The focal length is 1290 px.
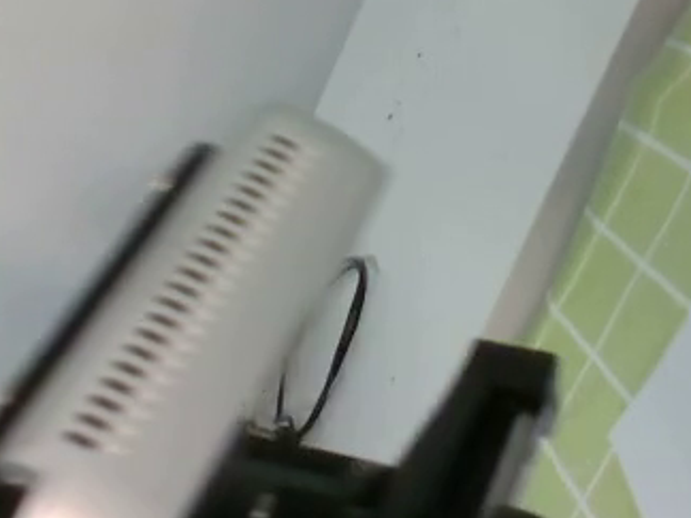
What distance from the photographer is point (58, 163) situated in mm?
1585

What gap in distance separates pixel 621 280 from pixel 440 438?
260 millimetres

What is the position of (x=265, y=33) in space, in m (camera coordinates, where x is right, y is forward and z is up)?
(-0.093, 1.541, 0.266)

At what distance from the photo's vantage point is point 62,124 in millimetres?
1566

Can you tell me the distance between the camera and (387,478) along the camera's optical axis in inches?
9.48

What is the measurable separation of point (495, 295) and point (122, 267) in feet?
1.388

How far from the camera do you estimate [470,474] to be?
250 mm

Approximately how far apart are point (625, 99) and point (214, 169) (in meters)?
0.425

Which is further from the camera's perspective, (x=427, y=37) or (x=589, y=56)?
(x=427, y=37)

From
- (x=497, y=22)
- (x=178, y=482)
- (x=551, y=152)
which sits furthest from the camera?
(x=497, y=22)

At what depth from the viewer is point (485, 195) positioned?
2.267ft

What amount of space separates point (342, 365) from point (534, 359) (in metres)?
0.548

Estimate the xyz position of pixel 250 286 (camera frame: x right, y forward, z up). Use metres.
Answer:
(-0.015, 0.209, -0.004)

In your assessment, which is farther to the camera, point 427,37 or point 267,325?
point 427,37

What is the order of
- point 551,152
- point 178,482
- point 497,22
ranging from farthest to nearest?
point 497,22, point 551,152, point 178,482

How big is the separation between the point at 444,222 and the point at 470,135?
0.057m

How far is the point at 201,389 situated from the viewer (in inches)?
8.02

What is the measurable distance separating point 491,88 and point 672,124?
0.251m

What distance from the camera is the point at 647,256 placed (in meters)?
0.483

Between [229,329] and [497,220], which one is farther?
[497,220]

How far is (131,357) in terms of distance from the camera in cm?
20.6

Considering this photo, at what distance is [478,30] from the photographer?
0.824m

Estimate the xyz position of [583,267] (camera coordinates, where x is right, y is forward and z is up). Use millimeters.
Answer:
(99, 534, -4)
